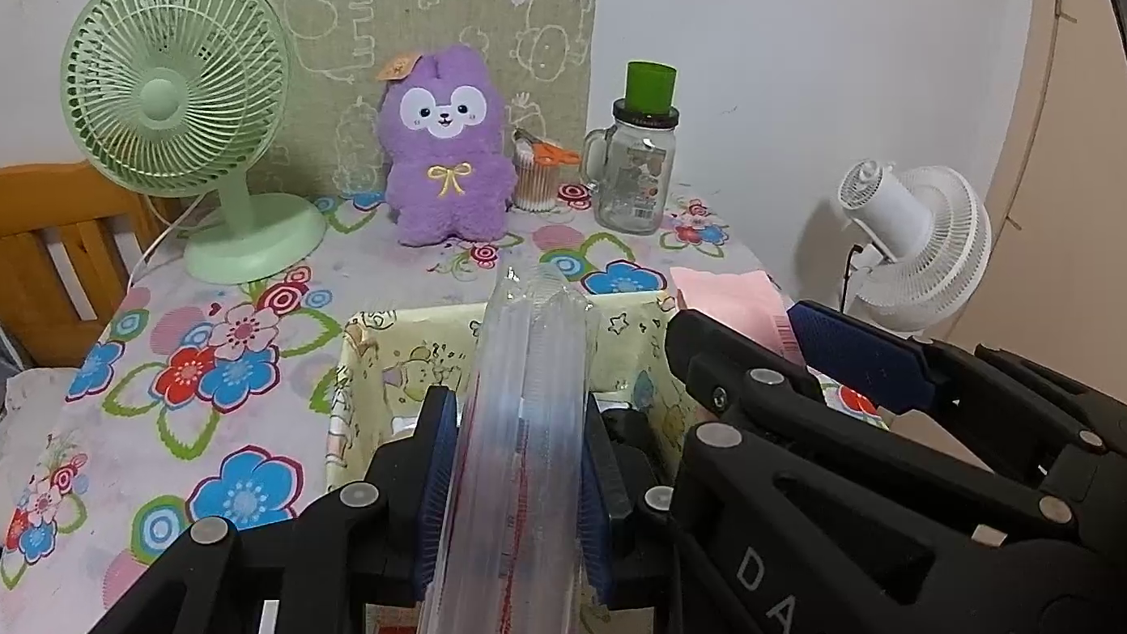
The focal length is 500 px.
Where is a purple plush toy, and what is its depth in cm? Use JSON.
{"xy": [444, 156], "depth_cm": 48.9}
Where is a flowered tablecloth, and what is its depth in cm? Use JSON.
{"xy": [192, 394], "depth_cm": 33.6}
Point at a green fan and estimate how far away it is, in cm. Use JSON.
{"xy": [177, 104], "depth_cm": 31.1}
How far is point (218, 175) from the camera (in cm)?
38.5
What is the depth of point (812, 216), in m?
0.766
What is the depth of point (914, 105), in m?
0.661
